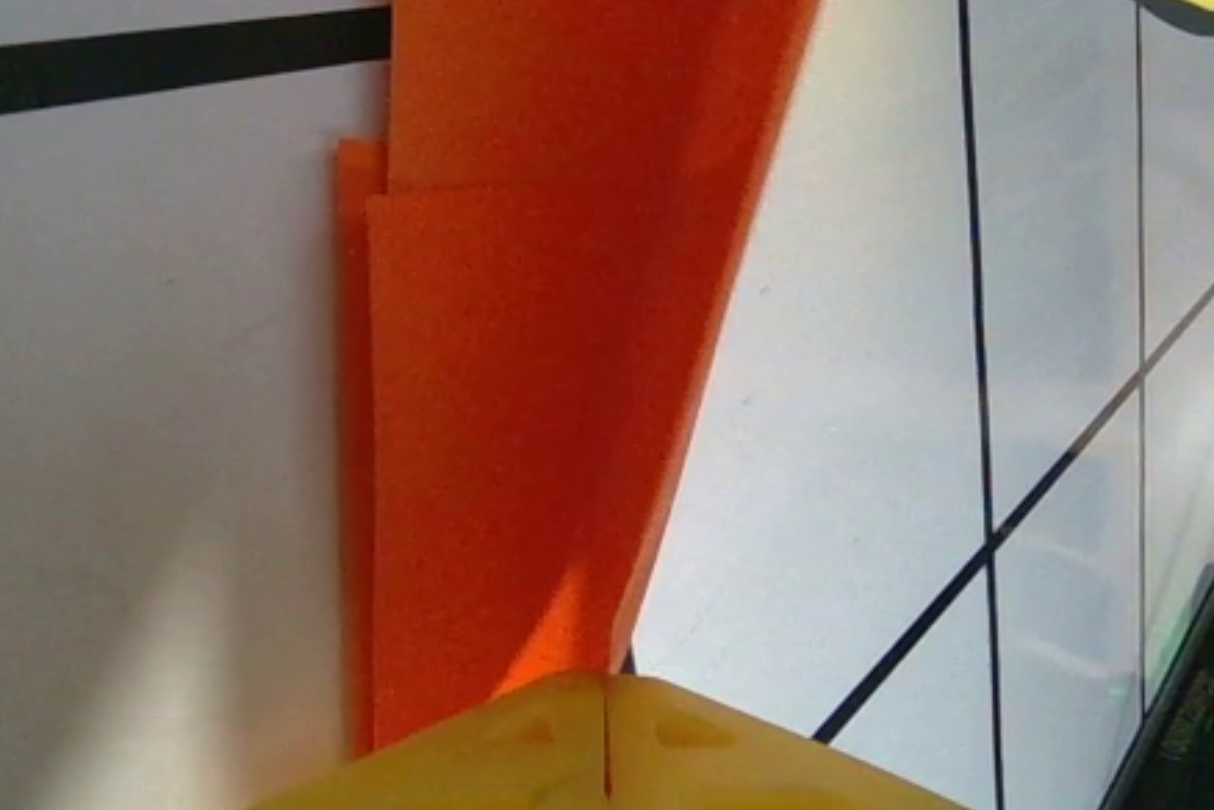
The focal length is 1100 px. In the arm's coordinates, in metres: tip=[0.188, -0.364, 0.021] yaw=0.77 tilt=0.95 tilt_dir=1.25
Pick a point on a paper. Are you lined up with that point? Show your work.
Paper: pixel (583, 79)
Going straight down, the gripper lands at: (489, 696)
Error right in the image ≈ 0.003 m
Error up in the image ≈ 0.055 m
Image right, in the arm's axes = (cos(yaw), sin(yaw)) = (cos(0.77), sin(0.77)) = (0.718, 0.696)
Image up, in the arm's axes = (-sin(yaw), cos(yaw)) = (-0.696, 0.718)
Move = error right × image right + error up × image up = 0.003 × (0.718, 0.696) + 0.055 × (-0.696, 0.718) = (-0.036, 0.042) m
Goal = tip + move = (0.188, -0.364) + (-0.036, 0.042) = (0.152, -0.322) m
Length of the move = √((-0.036)² + 0.042²) = 0.055 m
Lined up (within 0.02 m)? 0.055 ≥ 0.02, so no
